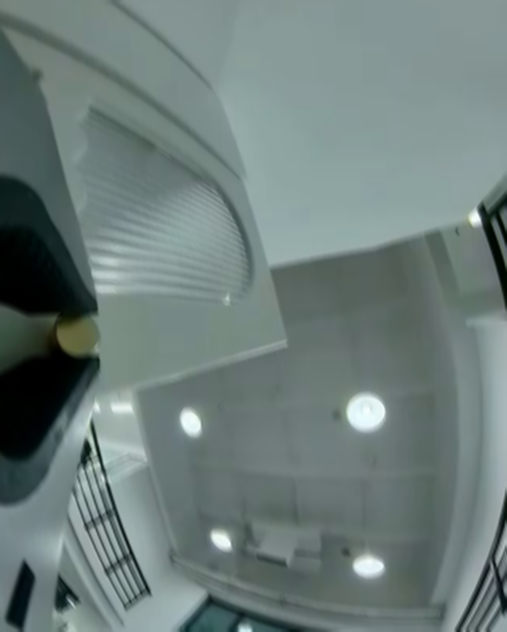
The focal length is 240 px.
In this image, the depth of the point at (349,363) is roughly 4.61 meters.
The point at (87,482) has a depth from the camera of 3.74 meters.
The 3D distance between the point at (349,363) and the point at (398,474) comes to 2.48 meters.
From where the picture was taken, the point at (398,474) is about 3.95 meters away.
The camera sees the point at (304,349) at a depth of 5.03 meters.
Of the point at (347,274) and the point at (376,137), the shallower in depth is the point at (376,137).
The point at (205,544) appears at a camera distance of 5.16 meters.
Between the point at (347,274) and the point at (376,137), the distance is 4.25 meters.
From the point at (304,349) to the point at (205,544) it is 6.32 meters.
